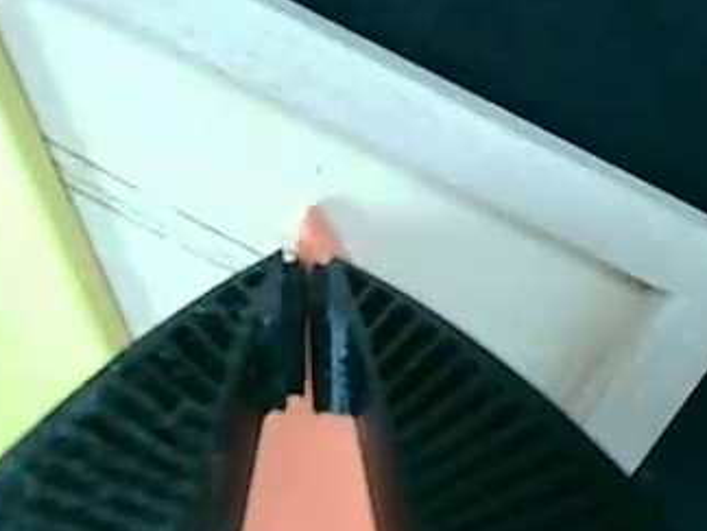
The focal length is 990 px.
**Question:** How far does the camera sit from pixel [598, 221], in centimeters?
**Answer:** Around 12.4 cm.

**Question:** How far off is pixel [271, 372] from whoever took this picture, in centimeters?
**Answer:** Maybe 11.7 cm.

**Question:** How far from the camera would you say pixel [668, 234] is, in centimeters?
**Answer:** I'd say 12.4 cm.

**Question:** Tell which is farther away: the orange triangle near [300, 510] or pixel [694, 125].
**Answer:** It's the orange triangle near [300, 510].

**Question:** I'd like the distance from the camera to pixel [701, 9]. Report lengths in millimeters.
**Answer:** It's 115 mm away.

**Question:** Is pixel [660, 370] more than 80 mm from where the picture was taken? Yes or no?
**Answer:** Yes.

